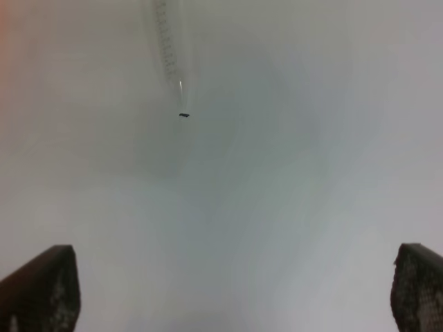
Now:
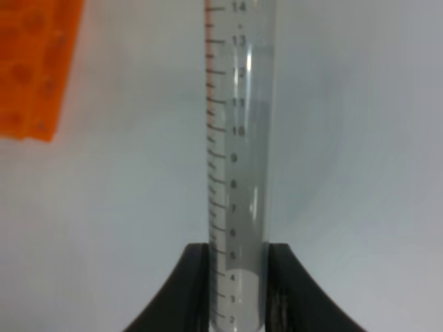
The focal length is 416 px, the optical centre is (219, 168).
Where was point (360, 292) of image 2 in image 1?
[308, 211]
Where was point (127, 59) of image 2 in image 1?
[28, 12]
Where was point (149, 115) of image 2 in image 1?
[60, 67]
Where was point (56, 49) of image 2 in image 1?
out of view
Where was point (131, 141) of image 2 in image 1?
[45, 96]
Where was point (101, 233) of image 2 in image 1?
[29, 198]
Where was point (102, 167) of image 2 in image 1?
[19, 129]
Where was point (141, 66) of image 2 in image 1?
[43, 17]
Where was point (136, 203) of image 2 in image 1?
[61, 160]
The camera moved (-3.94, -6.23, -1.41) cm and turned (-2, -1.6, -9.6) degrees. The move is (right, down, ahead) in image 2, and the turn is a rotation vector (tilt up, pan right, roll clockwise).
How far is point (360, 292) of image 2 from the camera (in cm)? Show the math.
In image 1: (308, 211)
Lens distortion: small
Corrected for the turn = (308, 211) rotated by (2, 1.6, 9.6) degrees = (313, 212)
Shift in y = 212 - 292 = -80 px
Pixels from centre = 212 - 168 = 44 px
Depth = (focal length · move down - pixels from centre · move ahead) / shift = (416 · (-6.23) - 44 · (-1.41)) / (-80) = (-2591.68 - (-62.04)) / (-80) = -2529.64 / (-80) = 31.6 cm
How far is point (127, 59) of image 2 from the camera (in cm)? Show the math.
In image 1: (28, 12)
Lens distortion: small
Corrected for the turn = (28, 12) rotated by (2, 1.6, 9.6) degrees = (69, -32)
Shift in y = -32 - 59 = -91 px
Pixels from centre = -32 - 168 = -200 px
Depth = (focal length · move down - pixels from centre · move ahead) / shift = (416 · (-6.23) - (-200) · (-1.41)) / (-91) = (-2591.68 - 282) / (-91) = -2873.68 / (-91) = 31.6 cm
